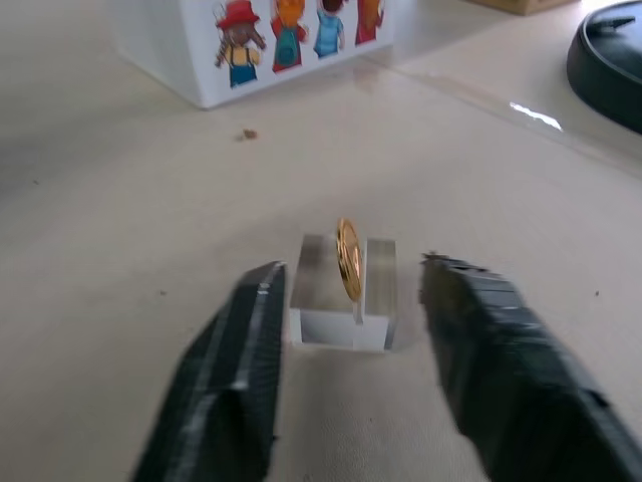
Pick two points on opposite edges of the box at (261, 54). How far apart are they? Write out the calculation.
True size ≈ 15.4 cm
Edge pixels: (121, 54), (359, 54)
Apparent size = 359 - 121 = 238 px
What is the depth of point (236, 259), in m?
0.140
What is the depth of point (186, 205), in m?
0.161
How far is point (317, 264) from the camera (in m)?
0.122
